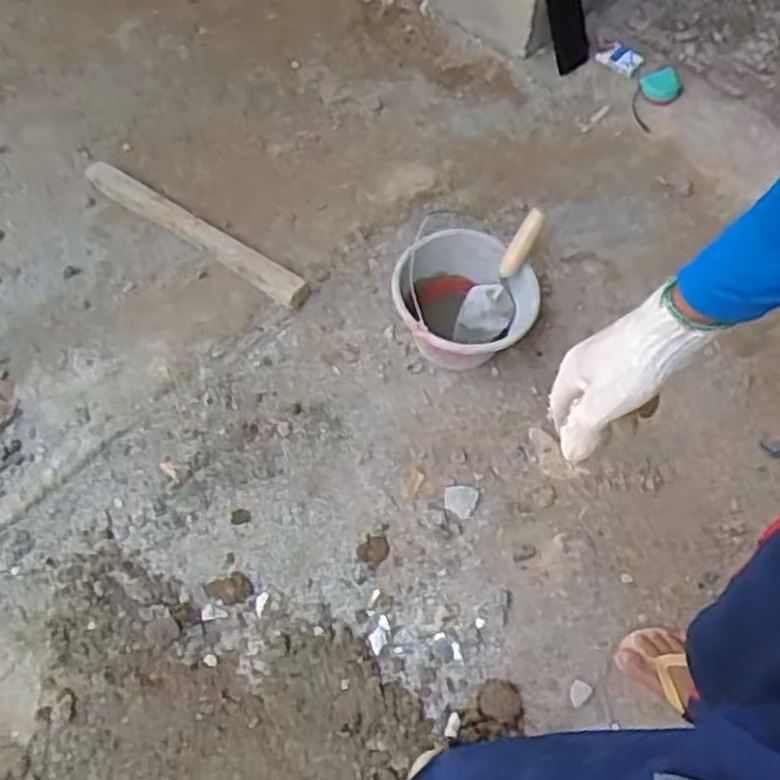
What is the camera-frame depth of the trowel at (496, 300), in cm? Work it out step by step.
Opposite edges: (533, 208), (472, 344)
Physical size across the view: about 26.0 cm
Apparent size = sqrt((533 - 472)^2 + (344 - 208)^2) = 149 px
Focal length: about 790 px
Distance = focal length * physical size / apparent size = 790 * 26.0 / 149 = 137.9 cm
